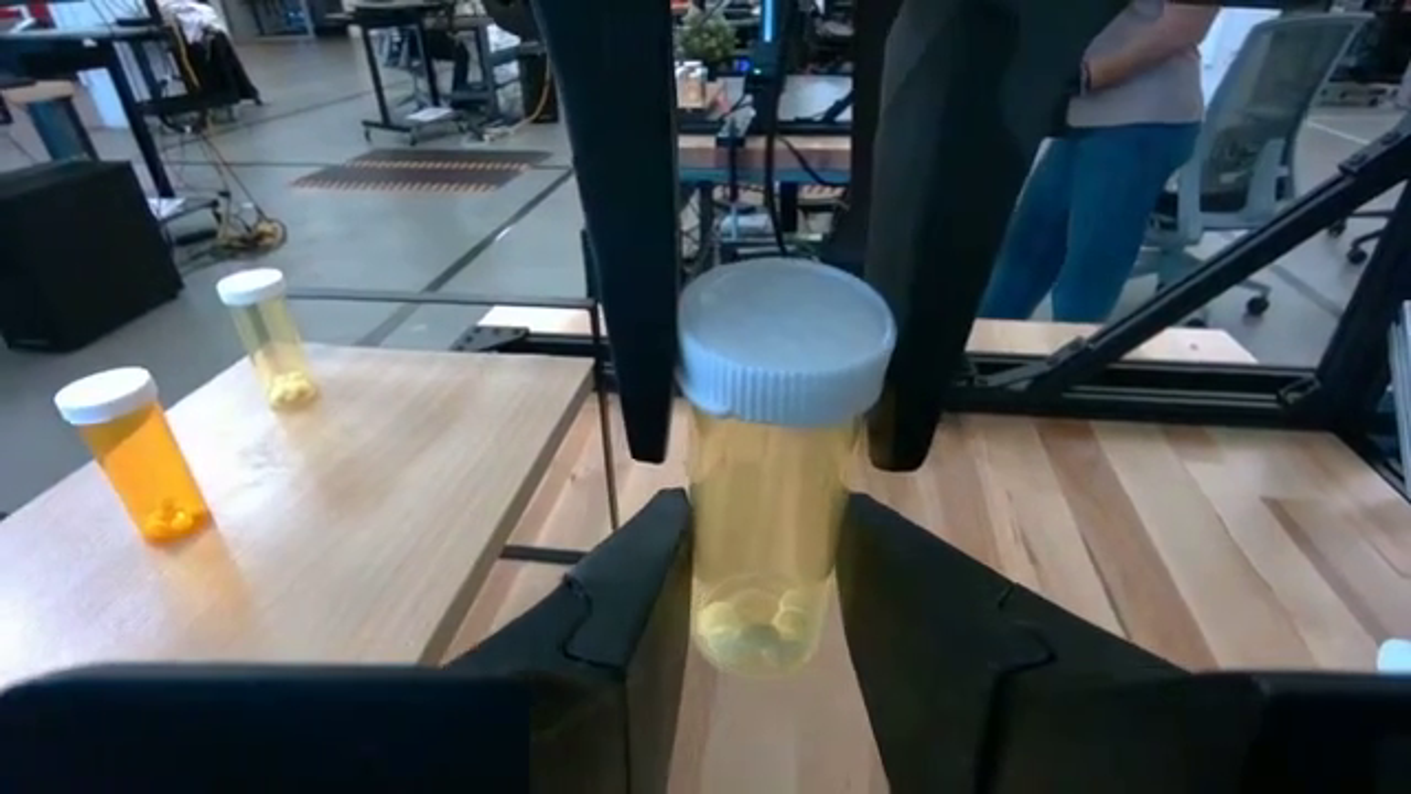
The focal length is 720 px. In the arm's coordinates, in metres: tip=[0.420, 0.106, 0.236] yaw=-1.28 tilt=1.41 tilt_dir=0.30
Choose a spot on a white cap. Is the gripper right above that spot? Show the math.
White cap: at (785, 323)
Spot straight below the gripper: (776, 527)
Offset right in the picture ≈ 0.001 m
Offset up in the picture ≈ -0.008 m, after correcting for the viewing angle (in raw pixels, the point is above the landing spot)
Picture right, in the arm's axes = (cos(yaw), sin(yaw)) = (cos(-1.28), sin(-1.28)) = (0.287, -0.958)
Picture up, in the arm's axes = (-sin(yaw), cos(yaw)) = (0.958, 0.287)
Move = offset right × picture right + offset up × picture up = 0.001 × (0.287, -0.958) + (-0.008) × (0.958, 0.287) = (-0.007, -0.003) m
Target = tip + move = (0.420, 0.106) + (-0.007, -0.003) = (0.413, 0.103) m
Length of the move = √((-0.007)² + (-0.003)²) = 0.008 m
Lined up (within 0.02 m)? 0.008 < 0.02, so yes
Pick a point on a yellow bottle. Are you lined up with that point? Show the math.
Yellow bottle: at (111, 406)
Spot straight below the gripper: (776, 527)
Offset right in the picture ≈ -0.212 m
Offset up in the picture ≈ 0.119 m
Picture right, in the arm's axes = (cos(yaw), sin(yaw)) = (cos(-1.28), sin(-1.28)) = (0.287, -0.958)
Picture up, in the arm's axes = (-sin(yaw), cos(yaw)) = (0.958, 0.287)
Move = offset right × picture right + offset up × picture up = -0.212 × (0.287, -0.958) + 0.119 × (0.958, 0.287) = (0.053, 0.237) m
Target = tip + move = (0.420, 0.106) + (0.053, 0.237) = (0.473, 0.343) m
Length of the move = √(0.053² + 0.237²) = 0.243 m
Lined up (within 0.02 m)? 0.243 ≥ 0.02, so no
